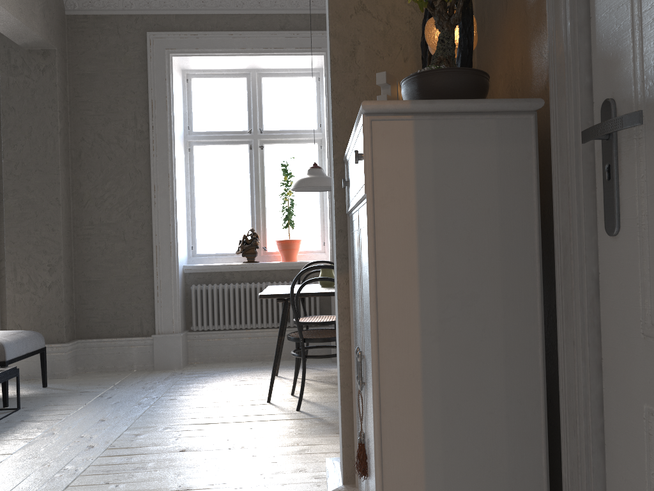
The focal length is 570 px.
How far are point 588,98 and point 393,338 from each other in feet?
1.85

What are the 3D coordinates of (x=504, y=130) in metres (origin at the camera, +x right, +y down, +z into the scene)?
(0.30, -0.22, 1.11)

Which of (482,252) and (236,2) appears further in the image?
(236,2)

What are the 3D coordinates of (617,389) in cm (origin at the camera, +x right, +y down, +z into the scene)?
(45, 24, 96)

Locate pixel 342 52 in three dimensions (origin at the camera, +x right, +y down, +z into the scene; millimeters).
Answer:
(-29, -594, 1740)

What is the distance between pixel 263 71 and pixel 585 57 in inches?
189

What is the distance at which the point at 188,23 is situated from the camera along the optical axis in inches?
199

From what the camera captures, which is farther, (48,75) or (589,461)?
(48,75)

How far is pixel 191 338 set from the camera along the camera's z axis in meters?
5.20

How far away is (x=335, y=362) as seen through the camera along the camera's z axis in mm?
5036

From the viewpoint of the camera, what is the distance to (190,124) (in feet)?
17.8

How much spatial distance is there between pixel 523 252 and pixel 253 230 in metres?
4.39

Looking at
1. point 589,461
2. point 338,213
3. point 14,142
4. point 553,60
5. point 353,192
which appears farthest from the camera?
point 14,142

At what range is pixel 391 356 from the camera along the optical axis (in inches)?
43.0

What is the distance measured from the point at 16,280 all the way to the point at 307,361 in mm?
2549

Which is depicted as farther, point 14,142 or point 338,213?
point 14,142

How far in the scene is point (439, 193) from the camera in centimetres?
110

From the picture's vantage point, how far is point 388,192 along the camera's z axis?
1.09 meters

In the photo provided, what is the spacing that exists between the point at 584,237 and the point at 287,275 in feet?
14.5

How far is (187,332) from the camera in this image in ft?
16.9

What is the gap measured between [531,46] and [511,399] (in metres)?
0.81

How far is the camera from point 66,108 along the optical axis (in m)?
4.93

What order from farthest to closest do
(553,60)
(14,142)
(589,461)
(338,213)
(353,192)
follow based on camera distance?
1. (14,142)
2. (338,213)
3. (353,192)
4. (553,60)
5. (589,461)
